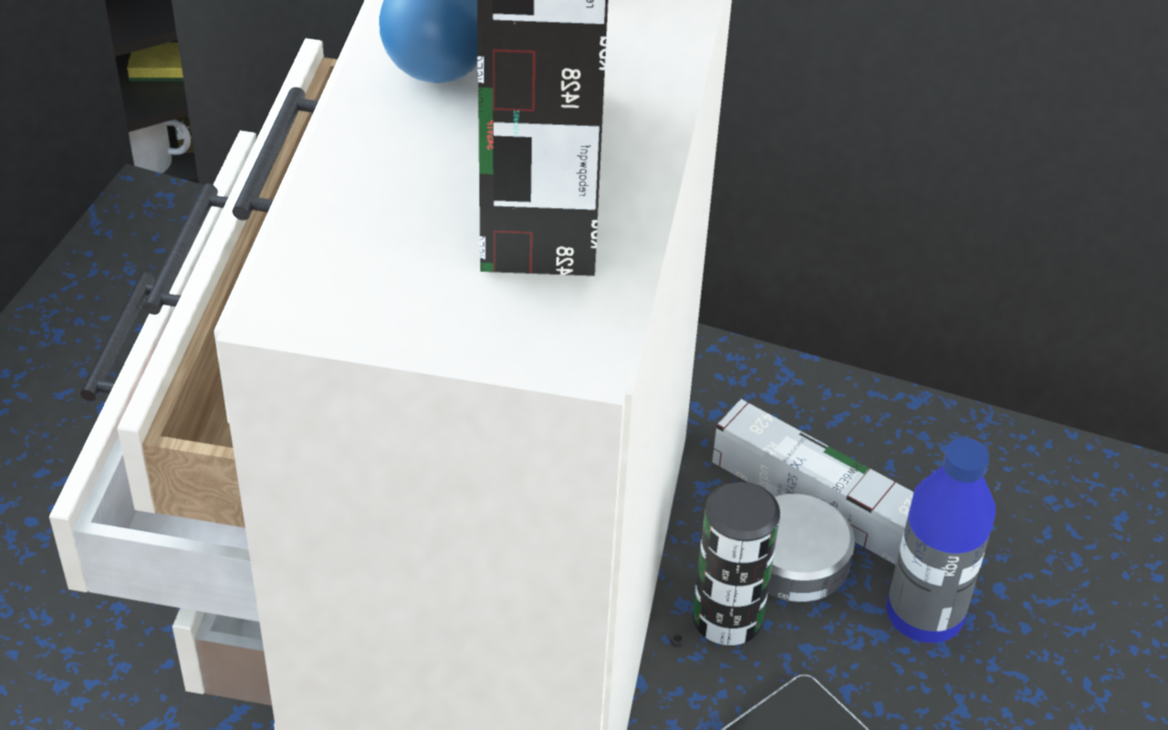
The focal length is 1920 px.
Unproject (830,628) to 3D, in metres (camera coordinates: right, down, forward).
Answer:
(0.186, 0.198, 1.445)

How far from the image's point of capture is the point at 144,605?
1439 millimetres

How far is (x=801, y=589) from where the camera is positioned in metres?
1.445

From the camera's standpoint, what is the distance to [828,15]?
5.176 ft

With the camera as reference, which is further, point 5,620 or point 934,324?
point 934,324

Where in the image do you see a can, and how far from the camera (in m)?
[809, 549], 1.452 m

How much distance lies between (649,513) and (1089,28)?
0.566m

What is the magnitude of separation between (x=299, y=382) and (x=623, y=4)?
0.350 metres

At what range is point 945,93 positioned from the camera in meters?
1.589

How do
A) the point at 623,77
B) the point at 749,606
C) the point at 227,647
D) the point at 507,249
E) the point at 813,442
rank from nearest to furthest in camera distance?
the point at 507,249 → the point at 623,77 → the point at 227,647 → the point at 749,606 → the point at 813,442

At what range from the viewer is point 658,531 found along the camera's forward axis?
54.53 inches

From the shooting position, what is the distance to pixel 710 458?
1.559 m

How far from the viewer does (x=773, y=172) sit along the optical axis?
1.712 m

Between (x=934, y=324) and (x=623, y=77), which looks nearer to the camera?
(x=623, y=77)

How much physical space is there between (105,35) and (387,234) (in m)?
0.763

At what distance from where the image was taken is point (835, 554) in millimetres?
1449

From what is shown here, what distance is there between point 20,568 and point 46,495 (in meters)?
0.073

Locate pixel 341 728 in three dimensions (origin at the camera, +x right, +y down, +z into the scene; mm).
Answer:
(-153, 229, 1210)
